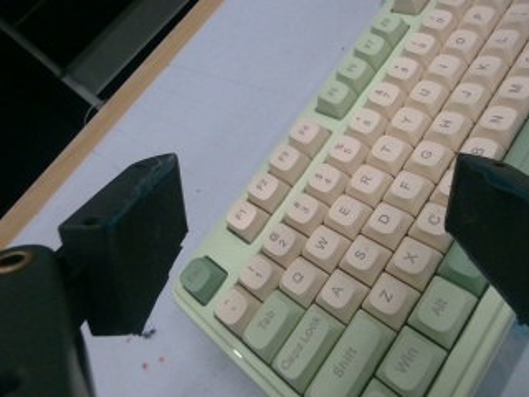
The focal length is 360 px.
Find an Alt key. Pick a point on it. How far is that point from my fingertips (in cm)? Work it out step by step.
Where the fingertips would meet: pixel (313, 183), depth: about 10.8 cm
Alt key: pixel (438, 311), depth: about 13.4 cm
Forward = object depth - fingertip depth = 13.4 - 10.8 = 2.6 cm
Right of the fingertips: about 4.8 cm
Down from the fingertips: about 4.7 cm
Straight-line distance = sqrt(forward^2 + right^2 + down^2) = sqrt(2.6^2 + 4.8^2 + 4.7^2) = 7.2 cm
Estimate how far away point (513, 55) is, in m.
0.177
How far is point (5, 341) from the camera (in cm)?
5.1
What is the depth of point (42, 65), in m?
1.320
